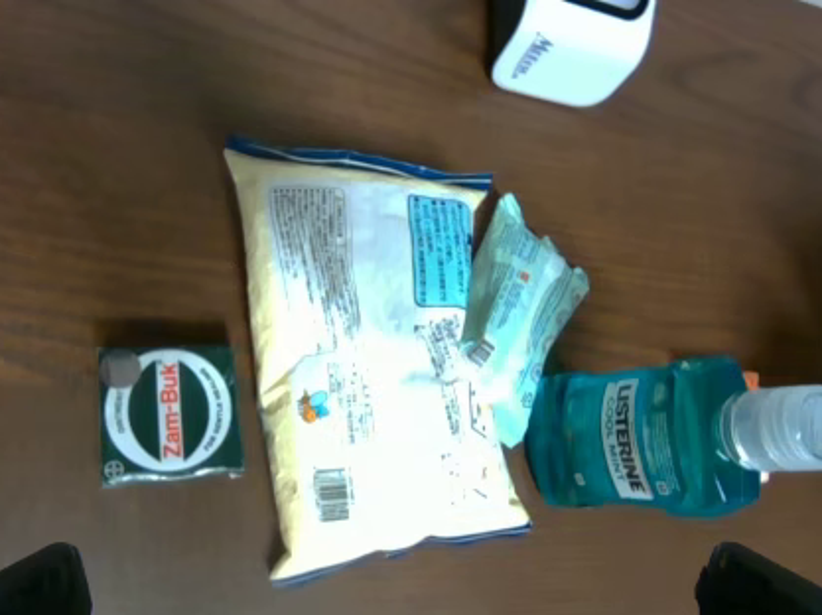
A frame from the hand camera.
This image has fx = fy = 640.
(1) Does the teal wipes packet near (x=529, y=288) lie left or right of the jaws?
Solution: Should be right.
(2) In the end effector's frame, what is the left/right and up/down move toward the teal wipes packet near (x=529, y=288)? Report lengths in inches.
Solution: The gripper should go 3.1 in to the right and 2.1 in down.
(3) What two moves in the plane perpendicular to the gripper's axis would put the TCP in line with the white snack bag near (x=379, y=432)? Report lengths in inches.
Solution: To line the gripper up with the white snack bag near (x=379, y=432) in its own frame, it should move 0.2 in to the left and 3.8 in down.
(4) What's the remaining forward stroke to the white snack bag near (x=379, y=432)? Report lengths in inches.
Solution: Roughly 7.4 in.
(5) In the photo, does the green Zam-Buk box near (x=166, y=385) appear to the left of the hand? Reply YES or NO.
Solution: YES
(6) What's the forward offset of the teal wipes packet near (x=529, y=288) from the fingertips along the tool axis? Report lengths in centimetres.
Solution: It's 27.0 cm.
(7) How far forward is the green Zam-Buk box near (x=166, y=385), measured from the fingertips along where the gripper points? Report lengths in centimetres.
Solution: I'd say 18.6 cm.
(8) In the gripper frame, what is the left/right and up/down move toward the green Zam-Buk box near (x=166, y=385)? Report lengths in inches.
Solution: The sideways and vertical offset from the gripper's axis to the green Zam-Buk box near (x=166, y=385) is 4.0 in to the left and 2.7 in down.
